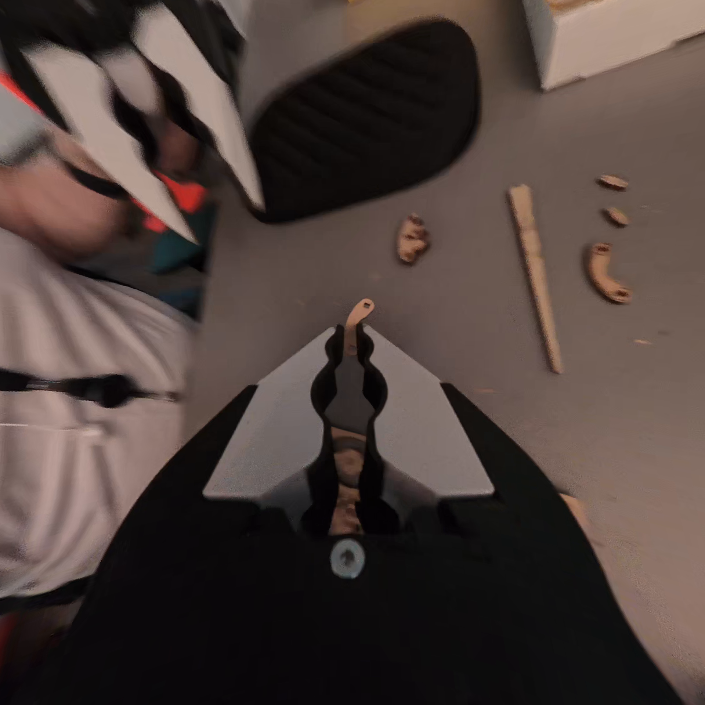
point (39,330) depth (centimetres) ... 26
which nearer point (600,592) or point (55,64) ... point (600,592)
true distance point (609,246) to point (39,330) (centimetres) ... 41
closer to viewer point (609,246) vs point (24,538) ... point (609,246)
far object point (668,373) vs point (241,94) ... point (241,94)
